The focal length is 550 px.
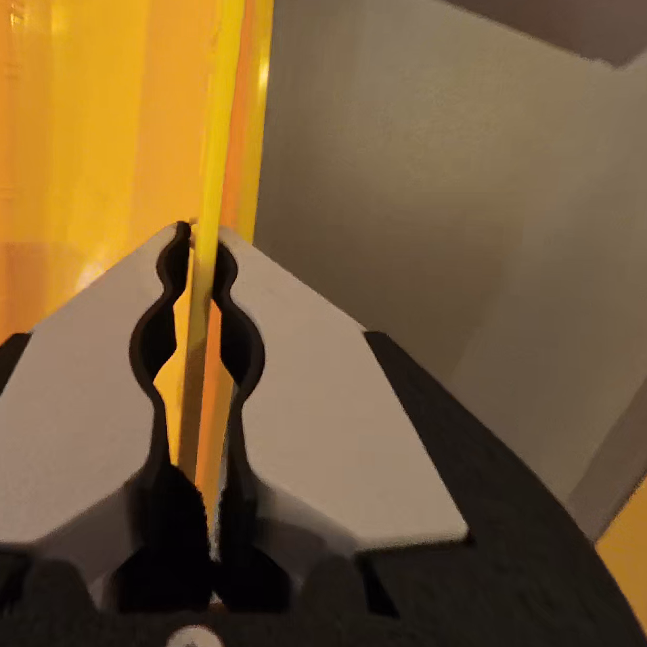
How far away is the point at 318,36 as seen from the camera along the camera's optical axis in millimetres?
251

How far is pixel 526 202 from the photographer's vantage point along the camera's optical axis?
28.8cm

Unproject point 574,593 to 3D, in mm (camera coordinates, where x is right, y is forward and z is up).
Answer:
(25, 68, -28)

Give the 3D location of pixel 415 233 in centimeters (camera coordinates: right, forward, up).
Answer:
(4.1, 28.3, 4.6)

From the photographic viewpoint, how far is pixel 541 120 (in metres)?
0.28

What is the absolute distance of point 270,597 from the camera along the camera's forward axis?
28.0cm

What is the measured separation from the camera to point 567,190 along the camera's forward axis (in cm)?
28.9

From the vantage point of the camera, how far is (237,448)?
0.245ft

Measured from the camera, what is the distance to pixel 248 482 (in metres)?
0.07

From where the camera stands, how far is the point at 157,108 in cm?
19.5

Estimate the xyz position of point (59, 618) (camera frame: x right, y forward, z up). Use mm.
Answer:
(-26, 51, -29)

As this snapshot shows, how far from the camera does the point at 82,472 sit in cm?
6.7
